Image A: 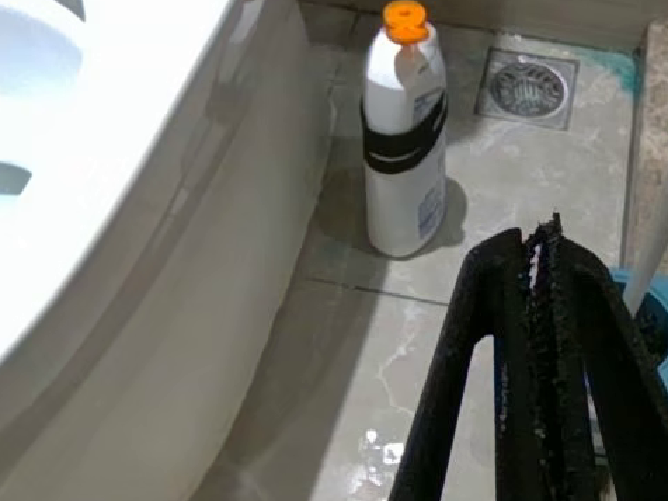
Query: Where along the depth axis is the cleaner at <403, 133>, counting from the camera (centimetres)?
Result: Approximately 70.9 cm.
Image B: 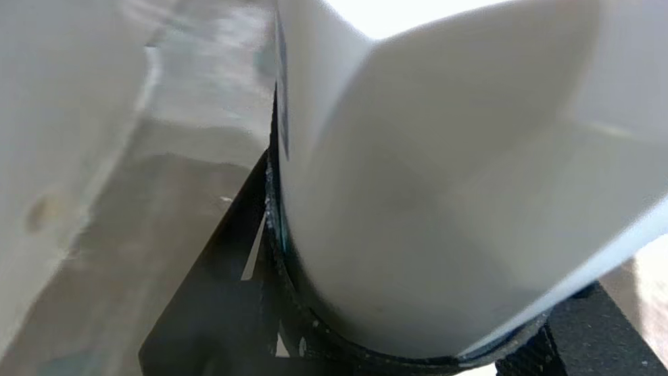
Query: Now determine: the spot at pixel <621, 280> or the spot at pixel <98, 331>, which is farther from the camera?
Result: The spot at pixel <621, 280>.
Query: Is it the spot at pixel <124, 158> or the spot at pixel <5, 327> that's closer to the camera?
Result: The spot at pixel <5, 327>.
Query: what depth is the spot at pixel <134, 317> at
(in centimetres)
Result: Approximately 19.2 cm.
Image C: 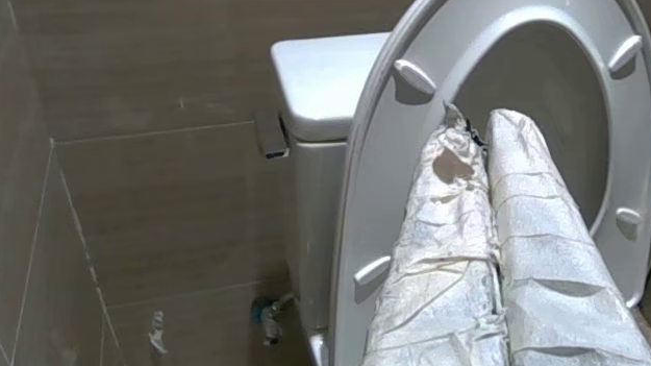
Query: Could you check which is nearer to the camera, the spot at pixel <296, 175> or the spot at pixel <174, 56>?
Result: The spot at pixel <296, 175>.
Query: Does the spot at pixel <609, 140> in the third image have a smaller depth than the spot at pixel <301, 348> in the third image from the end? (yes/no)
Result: Yes.
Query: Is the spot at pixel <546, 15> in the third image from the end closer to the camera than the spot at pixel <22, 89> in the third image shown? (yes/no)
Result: No.
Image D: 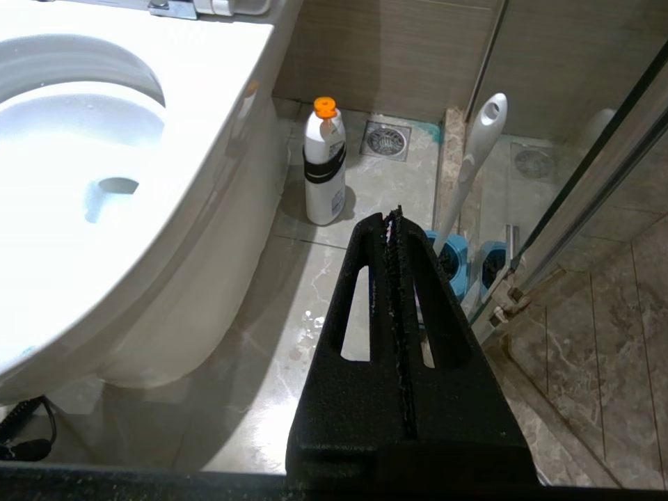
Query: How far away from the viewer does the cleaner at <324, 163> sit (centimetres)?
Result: Approximately 69.9 cm.
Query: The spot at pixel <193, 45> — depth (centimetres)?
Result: Approximately 49.5 cm.
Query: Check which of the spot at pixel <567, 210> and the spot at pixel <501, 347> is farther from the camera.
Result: The spot at pixel <501, 347>.
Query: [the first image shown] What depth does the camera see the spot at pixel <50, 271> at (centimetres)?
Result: Approximately 39.5 cm.
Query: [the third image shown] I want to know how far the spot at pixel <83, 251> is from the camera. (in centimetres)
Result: Approximately 102.2 cm.
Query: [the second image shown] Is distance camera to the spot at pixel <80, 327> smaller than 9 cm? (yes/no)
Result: No.
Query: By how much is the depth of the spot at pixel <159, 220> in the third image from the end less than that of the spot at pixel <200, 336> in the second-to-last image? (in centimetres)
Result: 98.1 cm.
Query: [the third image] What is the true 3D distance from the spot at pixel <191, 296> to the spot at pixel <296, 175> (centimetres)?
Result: Approximately 51.6 cm.
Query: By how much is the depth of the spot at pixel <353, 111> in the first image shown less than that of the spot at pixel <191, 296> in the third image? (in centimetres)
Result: 18.5 cm.
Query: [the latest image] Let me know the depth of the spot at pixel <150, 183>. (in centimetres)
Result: Approximately 40.5 cm.
